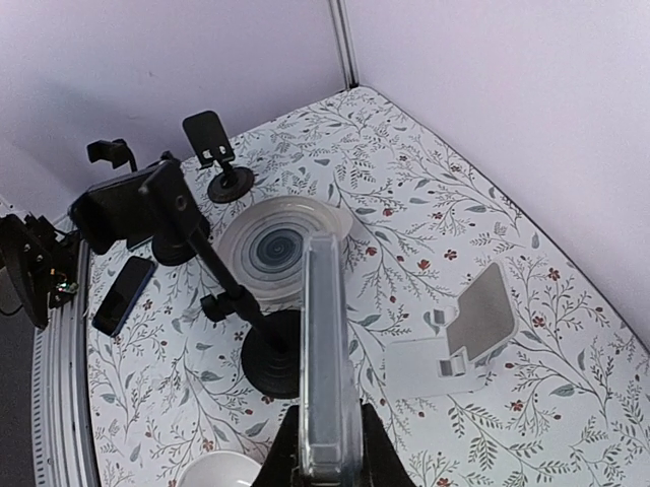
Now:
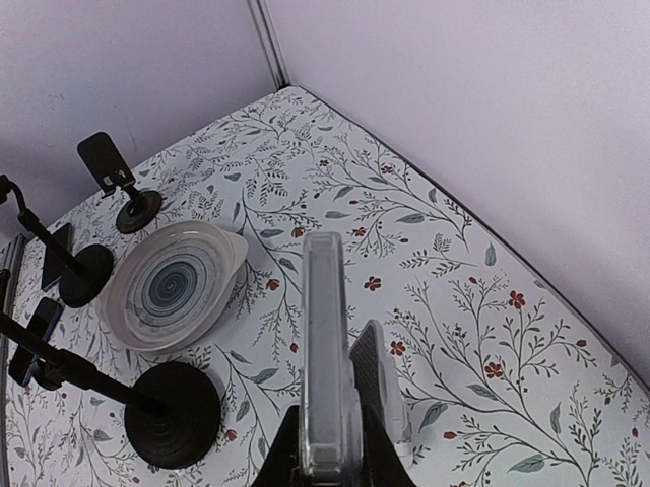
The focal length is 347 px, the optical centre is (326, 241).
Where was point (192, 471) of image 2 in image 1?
hidden
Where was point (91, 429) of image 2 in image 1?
[198, 371]
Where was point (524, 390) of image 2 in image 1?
[559, 337]
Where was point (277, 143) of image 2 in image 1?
[359, 137]
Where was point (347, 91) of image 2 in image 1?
[421, 100]
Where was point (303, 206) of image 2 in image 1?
[390, 191]
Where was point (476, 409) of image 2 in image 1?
[527, 348]
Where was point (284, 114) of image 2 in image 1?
[361, 111]
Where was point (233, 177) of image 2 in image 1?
[322, 162]
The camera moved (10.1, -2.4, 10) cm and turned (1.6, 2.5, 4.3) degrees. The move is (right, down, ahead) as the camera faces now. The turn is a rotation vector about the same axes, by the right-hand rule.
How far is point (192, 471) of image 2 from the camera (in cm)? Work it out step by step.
Same point in image 1: hidden, so can't triangulate
Estimated depth: about 25.6 cm
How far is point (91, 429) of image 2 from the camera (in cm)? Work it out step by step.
Same point in image 1: (198, 371)
Lens distortion: too large to triangulate
Estimated depth: about 29.4 cm
